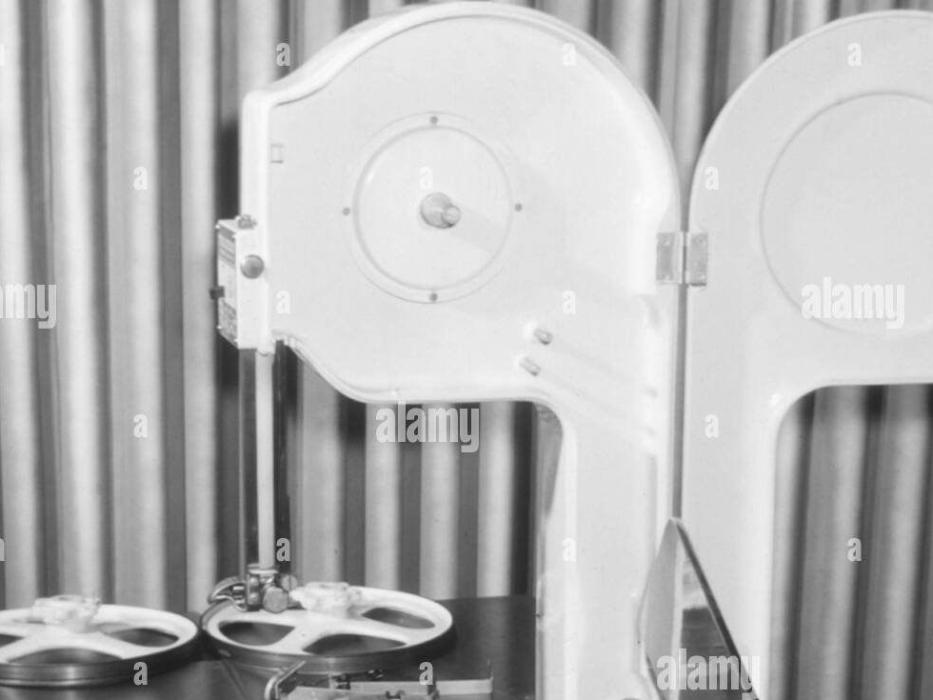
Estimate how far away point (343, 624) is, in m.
1.81
